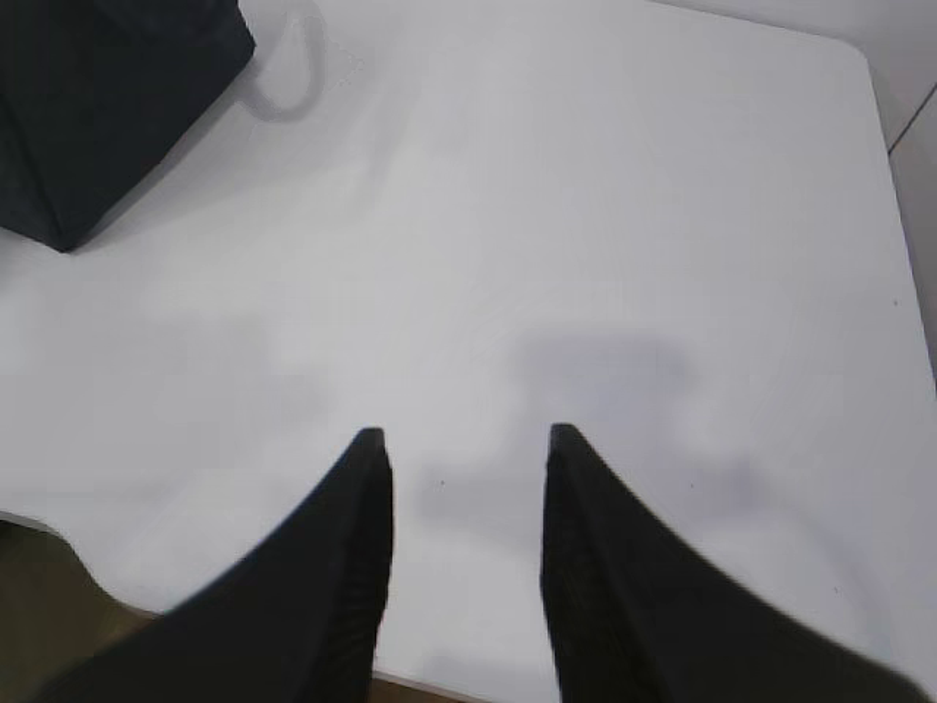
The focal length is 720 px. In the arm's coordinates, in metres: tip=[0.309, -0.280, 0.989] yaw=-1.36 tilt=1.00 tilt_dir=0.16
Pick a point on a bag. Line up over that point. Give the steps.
Bag: at (106, 79)
Going straight down, the gripper lands at: (412, 676)
Error right in the image: about -0.178 m
Error up in the image: about 0.291 m
Image right, in the arm's axes = (cos(yaw), sin(yaw)) = (cos(-1.36), sin(-1.36)) = (0.209, -0.978)
Image up, in the arm's axes = (-sin(yaw), cos(yaw)) = (0.978, 0.209)
Move = error right * image right + error up * image up = -0.178 * (0.209, -0.978) + 0.291 * (0.978, 0.209) = (0.247, 0.235) m
New position = tip + move = (0.309, -0.280) + (0.247, 0.235) = (0.556, -0.045) m
Distance to move = sqrt(0.247^2 + 0.235^2) = 0.341 m
Lined up before the move (within 0.02 m)? 0.341 >= 0.02, so no
